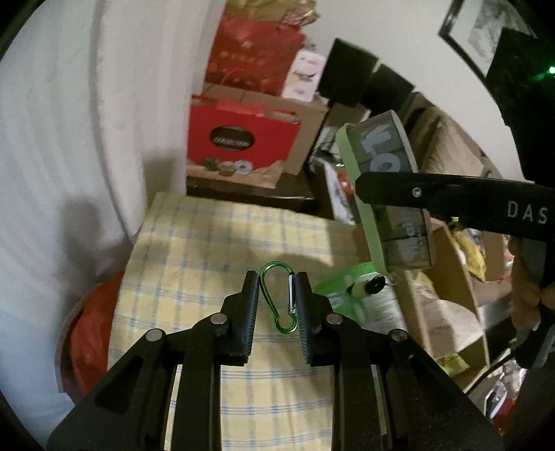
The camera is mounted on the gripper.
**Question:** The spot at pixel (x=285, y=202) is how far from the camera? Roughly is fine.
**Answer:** Around 69 centimetres

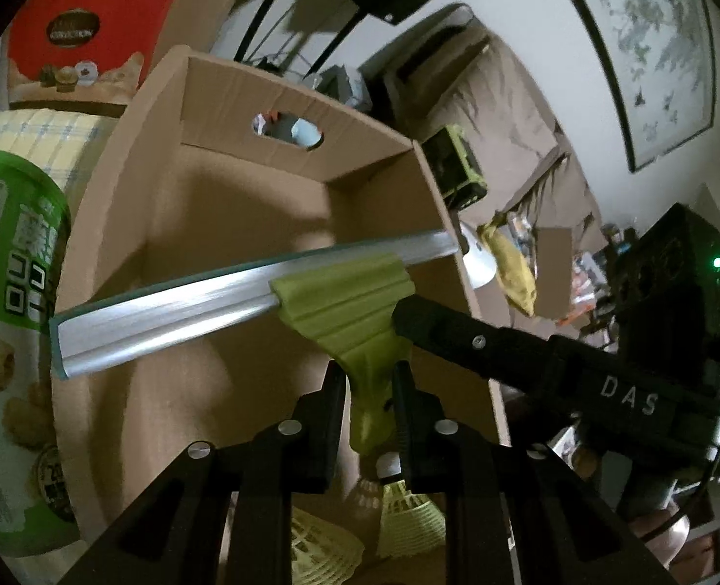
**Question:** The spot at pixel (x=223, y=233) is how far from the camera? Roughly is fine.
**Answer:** Around 20 centimetres

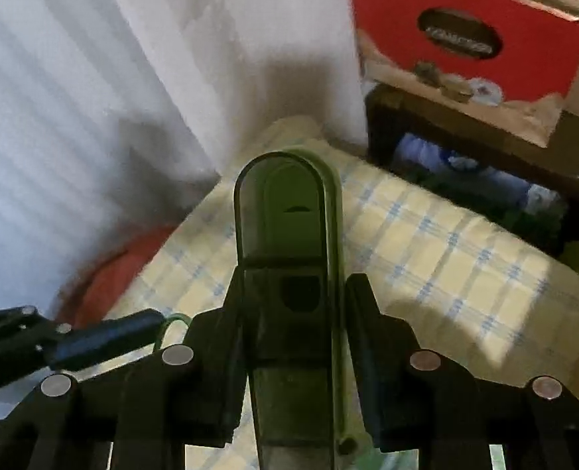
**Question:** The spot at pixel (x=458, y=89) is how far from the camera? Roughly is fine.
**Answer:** Around 53 centimetres

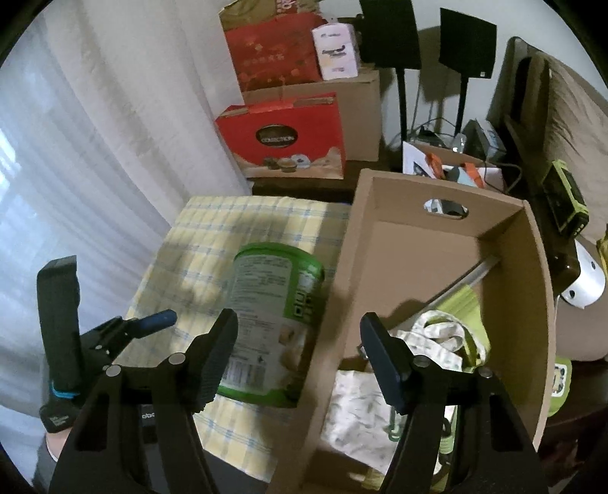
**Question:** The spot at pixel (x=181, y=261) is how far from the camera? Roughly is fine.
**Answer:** Around 37 centimetres

